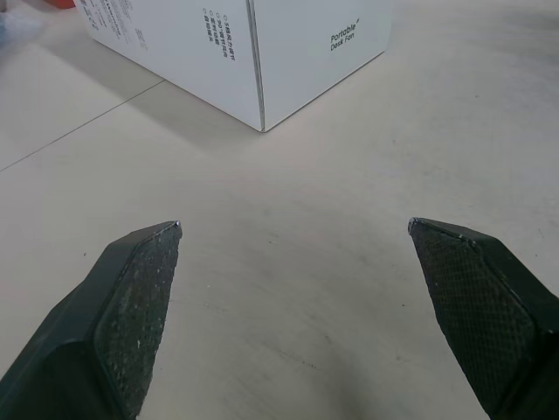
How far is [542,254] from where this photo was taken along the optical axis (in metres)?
0.15

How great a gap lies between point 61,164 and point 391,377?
0.23m

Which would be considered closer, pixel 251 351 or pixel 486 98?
pixel 251 351

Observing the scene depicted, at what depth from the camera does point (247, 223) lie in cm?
17.8

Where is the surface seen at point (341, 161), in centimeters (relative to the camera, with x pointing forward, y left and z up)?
(20.6, -3.6, 2.9)

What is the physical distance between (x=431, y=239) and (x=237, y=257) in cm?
9.5

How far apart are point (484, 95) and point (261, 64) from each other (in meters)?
0.17

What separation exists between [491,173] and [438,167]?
1.11 inches

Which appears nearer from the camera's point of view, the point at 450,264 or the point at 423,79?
the point at 450,264

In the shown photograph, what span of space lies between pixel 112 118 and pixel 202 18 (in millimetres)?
110

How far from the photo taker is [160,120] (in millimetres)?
248

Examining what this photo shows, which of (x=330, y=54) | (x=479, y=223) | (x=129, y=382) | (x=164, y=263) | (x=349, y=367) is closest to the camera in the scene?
(x=129, y=382)

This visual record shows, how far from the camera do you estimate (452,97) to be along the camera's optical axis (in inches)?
9.67

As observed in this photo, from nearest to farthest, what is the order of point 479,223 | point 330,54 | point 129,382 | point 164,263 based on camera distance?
point 129,382
point 164,263
point 479,223
point 330,54

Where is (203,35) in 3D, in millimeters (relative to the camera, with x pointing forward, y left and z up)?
(202, 46, 103)

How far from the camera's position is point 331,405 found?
119mm

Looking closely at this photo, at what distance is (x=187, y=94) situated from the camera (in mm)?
266

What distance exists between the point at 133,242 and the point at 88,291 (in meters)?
0.02

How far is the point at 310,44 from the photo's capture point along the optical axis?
0.20 meters

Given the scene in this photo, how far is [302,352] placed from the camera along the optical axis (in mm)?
132

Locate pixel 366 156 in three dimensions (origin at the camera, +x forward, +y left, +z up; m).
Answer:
(0.208, -0.051, 0.033)

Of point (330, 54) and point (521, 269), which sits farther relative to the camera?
point (330, 54)

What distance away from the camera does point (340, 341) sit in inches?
5.25
